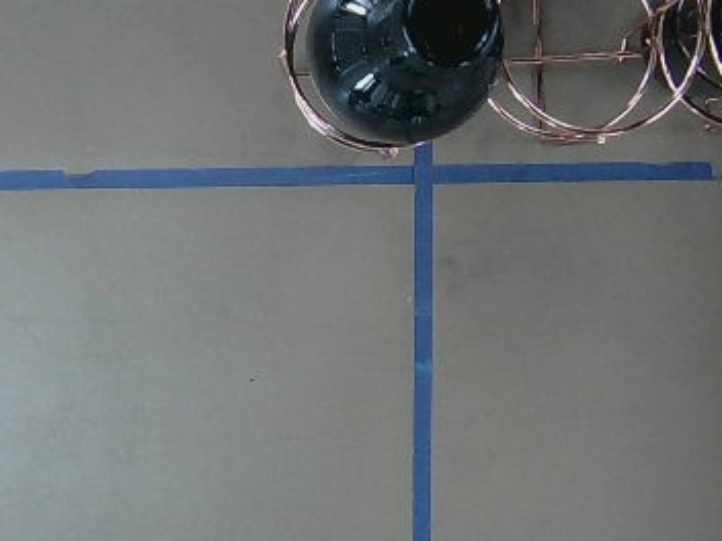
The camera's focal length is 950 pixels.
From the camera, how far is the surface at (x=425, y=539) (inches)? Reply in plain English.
The range from the camera to the surface at (x=425, y=539) is 20.6 inches.
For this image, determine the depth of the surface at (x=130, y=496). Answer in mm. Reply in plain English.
In camera coordinates, the surface at (x=130, y=496) has a depth of 515 millimeters.
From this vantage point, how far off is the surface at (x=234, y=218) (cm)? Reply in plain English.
The estimated depth of the surface at (x=234, y=218) from the camera is 50.2 centimeters.
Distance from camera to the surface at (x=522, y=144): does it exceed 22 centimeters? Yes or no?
Yes.
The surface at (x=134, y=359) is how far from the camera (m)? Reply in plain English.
Measured from the camera, the surface at (x=134, y=359) is 0.507 meters away.
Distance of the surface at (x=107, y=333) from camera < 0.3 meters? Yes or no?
No.
